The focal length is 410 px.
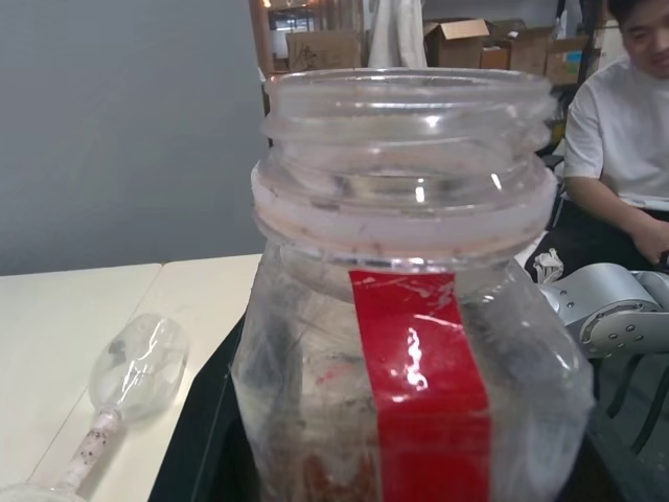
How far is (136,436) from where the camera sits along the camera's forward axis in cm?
32.7

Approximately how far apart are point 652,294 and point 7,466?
0.511 meters

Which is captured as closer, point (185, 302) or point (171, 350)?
point (171, 350)

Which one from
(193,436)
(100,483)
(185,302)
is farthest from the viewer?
(185,302)

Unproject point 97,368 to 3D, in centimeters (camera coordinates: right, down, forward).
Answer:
(-18.8, 9.1, 32.3)

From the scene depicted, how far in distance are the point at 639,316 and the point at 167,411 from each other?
14.23 inches

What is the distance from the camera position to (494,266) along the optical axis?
0.068 meters

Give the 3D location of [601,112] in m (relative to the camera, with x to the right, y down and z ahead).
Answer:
(0.647, -0.345, 0.974)

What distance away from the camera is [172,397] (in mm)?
346

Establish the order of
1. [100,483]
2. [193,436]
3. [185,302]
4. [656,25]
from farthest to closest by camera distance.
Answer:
[656,25] > [185,302] > [100,483] > [193,436]

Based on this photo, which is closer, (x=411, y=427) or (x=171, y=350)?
(x=411, y=427)

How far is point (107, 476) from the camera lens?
302mm

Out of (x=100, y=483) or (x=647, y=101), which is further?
(x=647, y=101)

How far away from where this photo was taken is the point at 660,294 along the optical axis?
275 millimetres

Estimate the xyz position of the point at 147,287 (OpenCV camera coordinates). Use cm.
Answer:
(-25.1, 4.4, 55.1)

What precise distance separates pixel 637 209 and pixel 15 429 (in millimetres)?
1193

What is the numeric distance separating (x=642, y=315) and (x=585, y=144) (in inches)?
34.70

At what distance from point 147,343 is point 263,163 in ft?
1.067

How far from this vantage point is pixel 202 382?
0.068 m

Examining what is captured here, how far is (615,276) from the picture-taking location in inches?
11.11

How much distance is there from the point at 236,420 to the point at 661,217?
1.222 meters

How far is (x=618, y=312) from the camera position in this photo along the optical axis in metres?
0.265

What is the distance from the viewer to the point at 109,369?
31.9 cm
